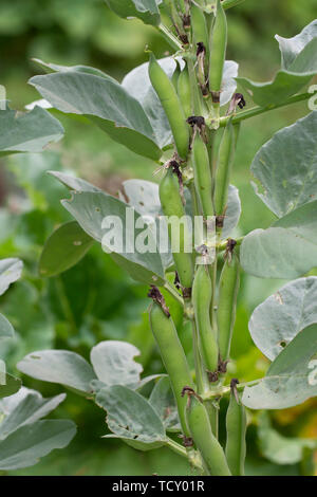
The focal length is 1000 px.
**Question:** From the camera, how far is the green bean pod at (171, 359)?
**Answer:** 69.4 centimetres

**Question:** how far away is the grey-green leaf at (100, 107) from the camera in this shot
**Answer:** 68.0 centimetres

**Question:** What depth does the camera see the thick green stem at (199, 363) at?
**Answer:** 69.9 centimetres

**Question:** How long would a straight line from the thick green stem at (199, 363) to the grey-green leaf at (100, 107) be?
**Answer:** 18.9 centimetres

**Question:** Tell me how far into the scene the spot at pixel (211, 313) sits, measured from the camera.
**Answer:** 69.7 centimetres

